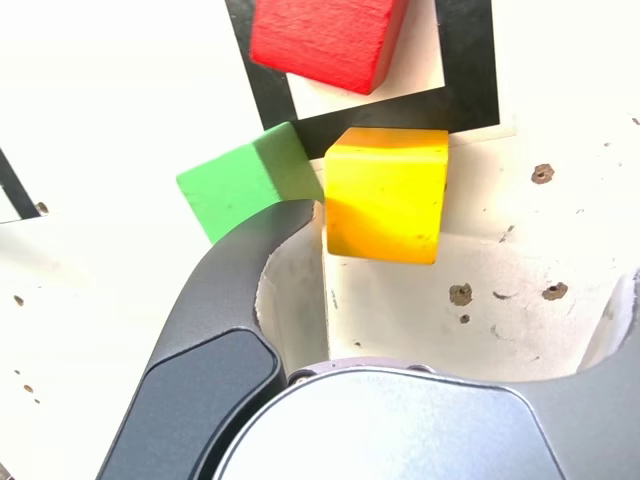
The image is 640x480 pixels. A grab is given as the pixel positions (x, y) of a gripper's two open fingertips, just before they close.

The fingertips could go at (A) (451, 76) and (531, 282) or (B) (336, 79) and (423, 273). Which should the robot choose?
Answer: B

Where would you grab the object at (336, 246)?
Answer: [[318, 175], [470, 187]]

